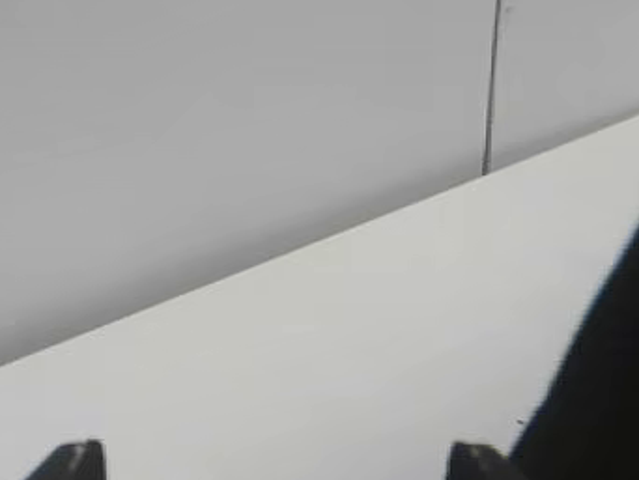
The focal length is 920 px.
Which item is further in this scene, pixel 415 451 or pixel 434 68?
pixel 434 68

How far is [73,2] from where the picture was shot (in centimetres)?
37.9

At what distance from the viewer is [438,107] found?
0.530m

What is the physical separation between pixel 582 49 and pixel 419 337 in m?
0.251

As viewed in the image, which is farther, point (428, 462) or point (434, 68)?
point (434, 68)

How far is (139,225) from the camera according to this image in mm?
442

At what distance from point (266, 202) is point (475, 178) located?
0.506 feet

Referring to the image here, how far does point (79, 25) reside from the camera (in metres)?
0.385

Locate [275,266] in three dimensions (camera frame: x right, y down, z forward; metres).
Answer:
(-0.023, 0.014, 0.476)

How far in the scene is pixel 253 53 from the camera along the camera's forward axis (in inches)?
17.39

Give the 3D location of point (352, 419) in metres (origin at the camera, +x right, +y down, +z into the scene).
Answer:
(0.013, 0.073, 0.375)

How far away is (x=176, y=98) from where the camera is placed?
42.7cm

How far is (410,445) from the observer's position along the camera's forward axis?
1.188 feet

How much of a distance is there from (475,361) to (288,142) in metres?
0.150

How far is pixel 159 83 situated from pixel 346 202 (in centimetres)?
14.3

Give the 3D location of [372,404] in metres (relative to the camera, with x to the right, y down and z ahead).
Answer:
(0.022, 0.068, 0.383)

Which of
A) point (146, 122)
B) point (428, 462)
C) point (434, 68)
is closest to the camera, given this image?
point (428, 462)

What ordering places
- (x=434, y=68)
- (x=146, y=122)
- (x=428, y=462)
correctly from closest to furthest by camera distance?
(x=428, y=462) < (x=146, y=122) < (x=434, y=68)

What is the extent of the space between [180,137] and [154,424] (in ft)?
0.462

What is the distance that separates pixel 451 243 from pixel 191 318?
5.81 inches

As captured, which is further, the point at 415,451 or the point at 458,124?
the point at 458,124

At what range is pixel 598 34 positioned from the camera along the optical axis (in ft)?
1.906

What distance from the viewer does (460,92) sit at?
0.536 m
